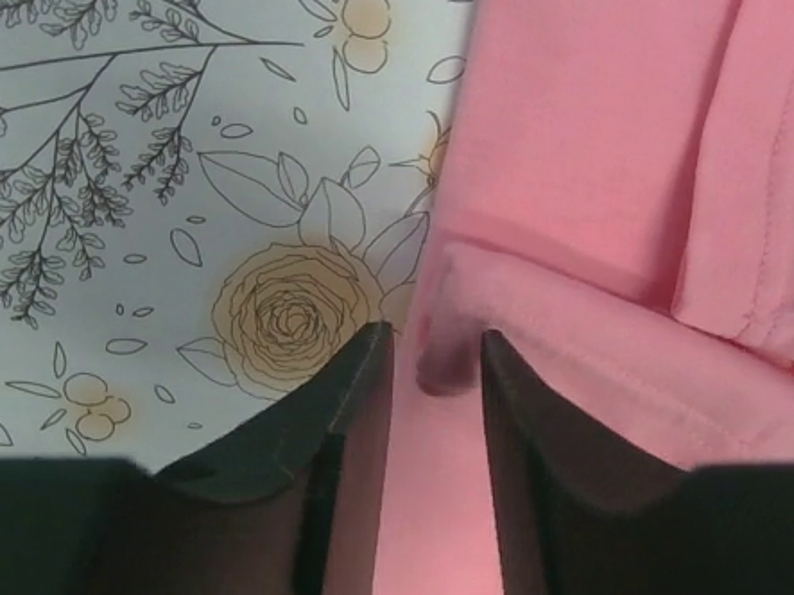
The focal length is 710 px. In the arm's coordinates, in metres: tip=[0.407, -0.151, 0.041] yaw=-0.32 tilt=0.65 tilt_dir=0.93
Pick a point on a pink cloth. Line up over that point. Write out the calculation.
Pink cloth: pixel (735, 153)
Spot straight below the gripper: (422, 329)
Gap right in the picture ≈ 0.074 m
Gap up in the picture ≈ 0.038 m
Picture right, in the arm's axes = (cos(yaw), sin(yaw)) = (cos(-0.32), sin(-0.32)) = (0.949, -0.315)
Picture up, in the arm's axes = (-sin(yaw), cos(yaw)) = (0.315, 0.949)
Move = gap right * picture right + gap up * picture up = 0.074 * (0.949, -0.315) + 0.038 * (0.315, 0.949) = (0.082, 0.013) m
Target = tip + move = (0.407, -0.151) + (0.082, 0.013) = (0.489, -0.138) m
Length of the move = sqrt(0.082^2 + 0.013^2) = 0.083 m
Lined up to begin with (within 0.02 m)? 0.083 >= 0.02, so no
